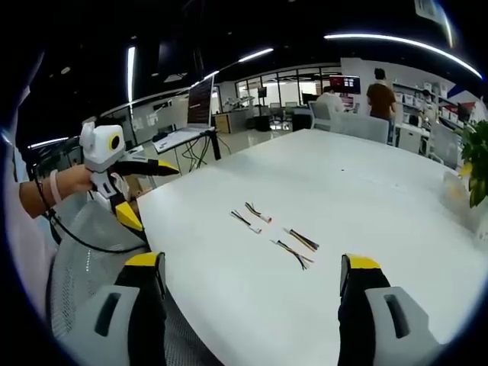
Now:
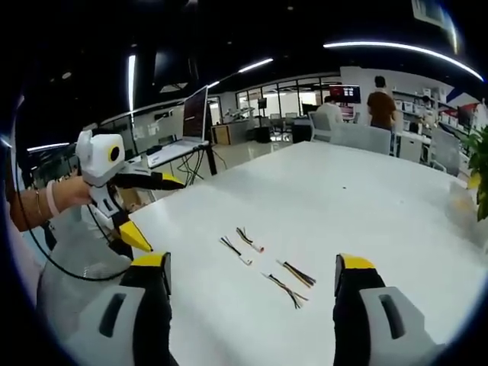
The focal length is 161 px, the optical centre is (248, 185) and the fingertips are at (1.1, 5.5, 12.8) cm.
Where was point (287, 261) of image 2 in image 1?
[293, 229]
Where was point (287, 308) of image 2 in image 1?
[294, 269]
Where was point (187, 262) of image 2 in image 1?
[197, 234]
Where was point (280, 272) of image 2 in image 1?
[287, 238]
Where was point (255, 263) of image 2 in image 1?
[264, 231]
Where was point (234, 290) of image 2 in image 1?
[246, 255]
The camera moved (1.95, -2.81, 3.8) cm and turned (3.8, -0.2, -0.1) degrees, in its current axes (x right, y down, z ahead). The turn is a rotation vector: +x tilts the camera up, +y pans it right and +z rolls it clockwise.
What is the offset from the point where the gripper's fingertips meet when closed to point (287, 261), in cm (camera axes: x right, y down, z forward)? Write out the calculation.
Same point in image 1: (293, 229)
Lens distortion: too large to triangulate
Estimated depth ≈ 26.3 cm
Right of the camera ≈ 7.1 cm
Down from the camera ≈ 14.0 cm
Offset = (right, down, depth) - fingertips = (7.1, 14.0, 26.3) - (1.1, 5.5, 12.8) = (6.0, 8.5, 13.5) cm
Between the fingers? no
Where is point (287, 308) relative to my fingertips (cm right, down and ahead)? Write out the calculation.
Same point in image 1: (294, 269)
Lens distortion: too large to triangulate
Estimated depth ≈ 17.9 cm
Right of the camera ≈ 5.7 cm
Down from the camera ≈ 18.1 cm
Offset = (right, down, depth) - fingertips = (5.7, 18.1, 17.9) - (1.1, 5.5, 12.8) = (4.6, 12.6, 5.1) cm
Between the fingers? no
